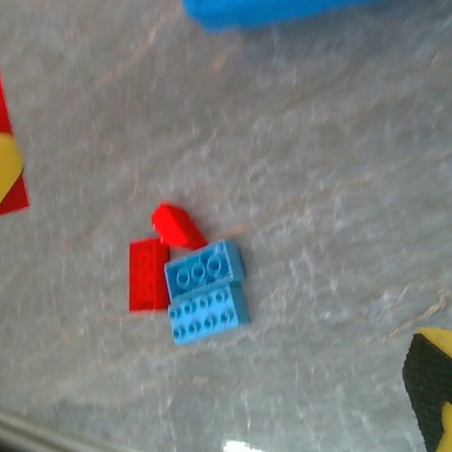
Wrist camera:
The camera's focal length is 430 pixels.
Operator: Suppose the flat red brick seen at 149,275 gets flicked horizontally so it crosses the whole picture before leaving. Does it go right or left?
Robot: right
Operator: Which direction, right or left, do you sweep the flat red brick seen at 149,275 to get it closer to the gripper, as the camera sees it?
Robot: right
